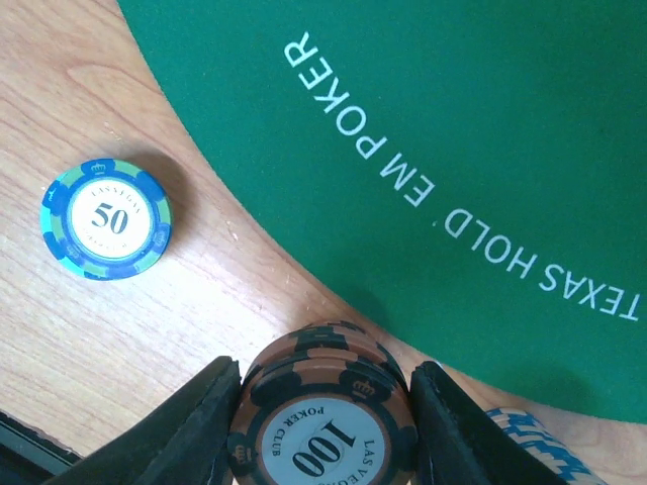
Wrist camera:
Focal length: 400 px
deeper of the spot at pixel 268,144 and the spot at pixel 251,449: The spot at pixel 268,144.
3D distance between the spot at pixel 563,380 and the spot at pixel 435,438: 11.1 cm.
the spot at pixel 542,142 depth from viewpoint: 14.0 cm.
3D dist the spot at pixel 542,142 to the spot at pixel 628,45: 4.2 cm.
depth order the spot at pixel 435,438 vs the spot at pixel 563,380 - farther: The spot at pixel 563,380.
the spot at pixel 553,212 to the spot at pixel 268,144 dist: 10.7 cm.
